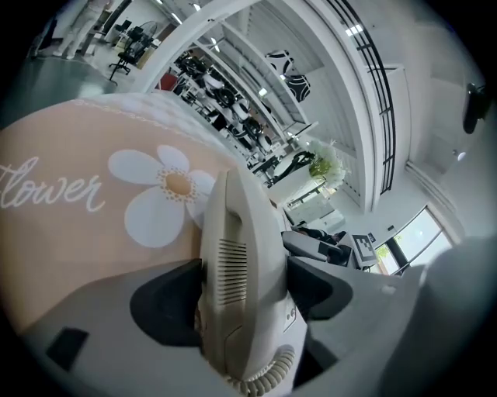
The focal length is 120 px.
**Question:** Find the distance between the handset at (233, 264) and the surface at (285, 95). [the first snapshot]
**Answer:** About 202.7 centimeters.

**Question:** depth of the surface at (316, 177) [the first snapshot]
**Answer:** About 30.6 centimeters.

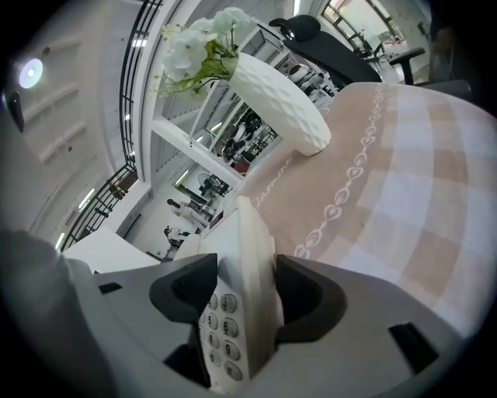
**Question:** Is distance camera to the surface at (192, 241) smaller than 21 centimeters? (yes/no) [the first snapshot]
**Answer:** Yes.

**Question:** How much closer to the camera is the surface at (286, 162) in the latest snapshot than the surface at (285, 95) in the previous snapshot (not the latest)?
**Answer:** 105.1 centimeters.

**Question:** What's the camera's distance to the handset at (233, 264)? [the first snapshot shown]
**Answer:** About 9.5 centimeters.

